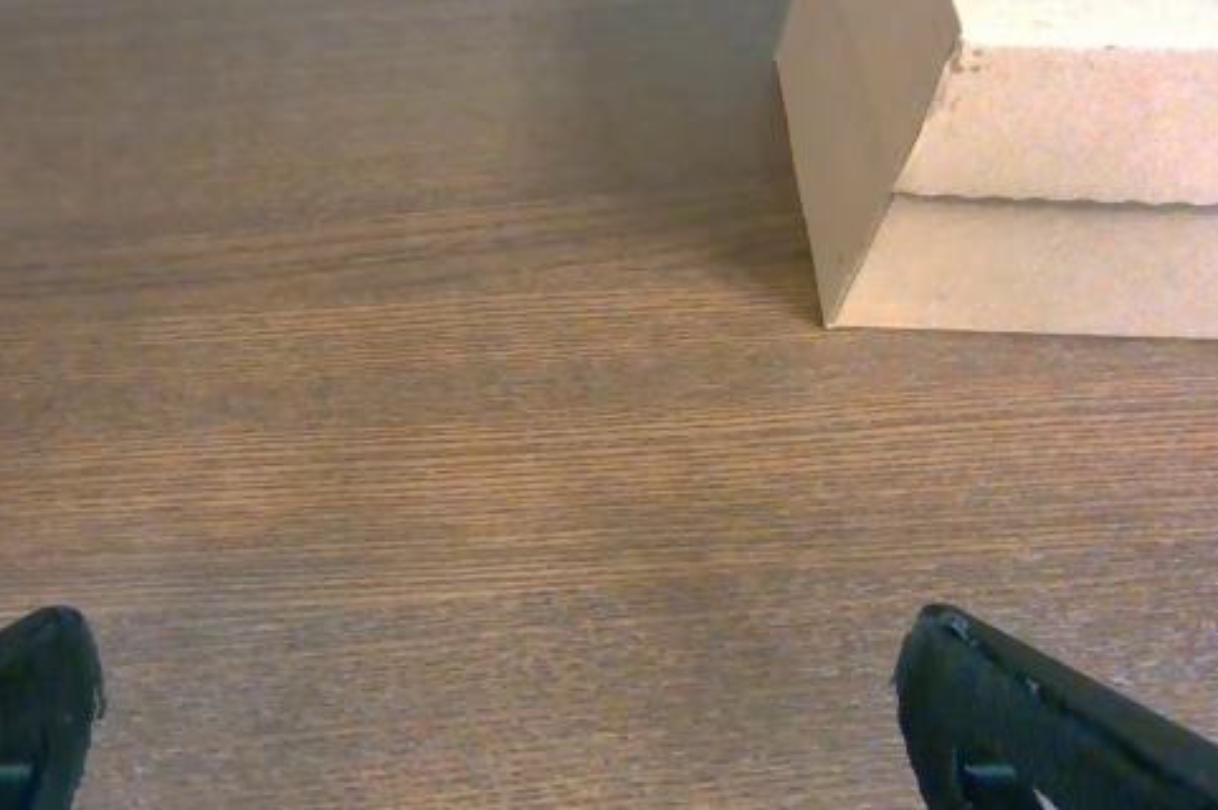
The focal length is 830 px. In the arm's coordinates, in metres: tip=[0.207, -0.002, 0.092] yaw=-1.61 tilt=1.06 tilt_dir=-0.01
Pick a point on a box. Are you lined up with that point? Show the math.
Box: at (1049, 49)
Spot straight below the gripper: (521, 780)
Offset right in the picture ≈ 0.107 m
Offset up in the picture ≈ 0.117 m
Picture right, in the arm's axes = (cos(yaw), sin(yaw)) = (cos(-1.61), sin(-1.61)) = (-0.039, -0.999)
Picture up, in the arm's axes = (-sin(yaw), cos(yaw)) = (0.999, -0.039)
Move = offset right · picture right + offset up · picture up = 0.107 · (-0.039, -0.999) + 0.117 · (0.999, -0.039) = (0.113, -0.111) m
Target = tip + move = (0.207, -0.002) + (0.113, -0.111) = (0.320, -0.113) m
Distance to move = √(0.113² + (-0.111)²) = 0.158 m
Lined up (within 0.02 m)? 0.158 ≥ 0.02, so no
